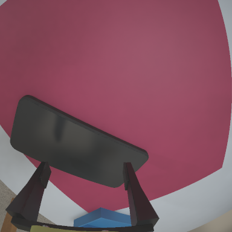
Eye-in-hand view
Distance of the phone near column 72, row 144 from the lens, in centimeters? Roughly 13.7 centimeters.
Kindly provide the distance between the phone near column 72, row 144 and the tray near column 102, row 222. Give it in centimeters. Somewhere around 23.1 centimeters.
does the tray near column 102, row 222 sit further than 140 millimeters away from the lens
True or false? True.
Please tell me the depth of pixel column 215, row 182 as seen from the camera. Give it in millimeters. It's roughly 240 millimeters from the lens.
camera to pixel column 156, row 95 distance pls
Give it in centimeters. Its depth is about 13.0 centimeters.
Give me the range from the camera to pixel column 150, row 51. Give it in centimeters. 11.1 centimeters from the camera.
